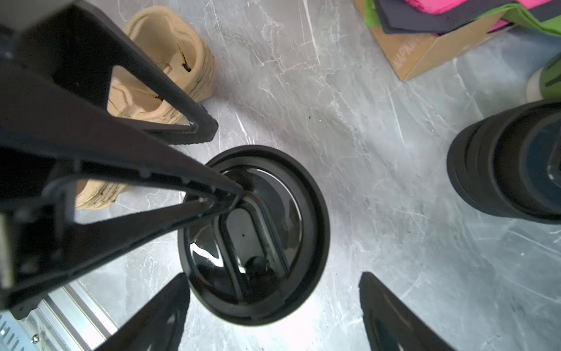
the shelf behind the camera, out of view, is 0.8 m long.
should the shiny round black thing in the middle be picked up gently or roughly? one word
gently

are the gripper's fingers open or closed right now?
the gripper looks open, with its black fingers spread apart.

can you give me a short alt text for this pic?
robot gripper above a cluttered grey tabletop

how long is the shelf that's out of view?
the shelf is 0.8 m long.

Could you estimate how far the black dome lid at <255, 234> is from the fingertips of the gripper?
Approx. 2.3 cm.

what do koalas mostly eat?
koalas mostly eat eucalyptus leaves.

